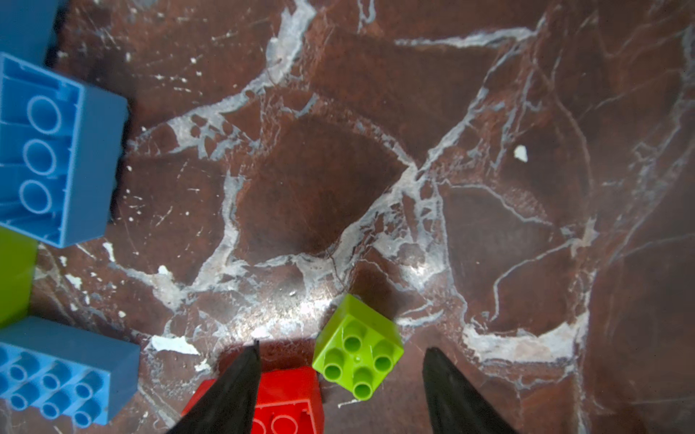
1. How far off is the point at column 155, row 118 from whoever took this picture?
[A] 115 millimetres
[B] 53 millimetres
[A]
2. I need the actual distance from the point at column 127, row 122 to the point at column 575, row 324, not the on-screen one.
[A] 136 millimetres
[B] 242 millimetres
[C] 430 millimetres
[B]
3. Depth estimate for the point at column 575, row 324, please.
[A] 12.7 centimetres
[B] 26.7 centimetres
[A]
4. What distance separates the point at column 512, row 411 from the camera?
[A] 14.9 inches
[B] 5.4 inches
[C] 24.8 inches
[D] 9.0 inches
[B]
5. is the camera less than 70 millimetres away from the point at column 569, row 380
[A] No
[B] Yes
[A]
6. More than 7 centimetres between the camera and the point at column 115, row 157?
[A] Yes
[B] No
[A]
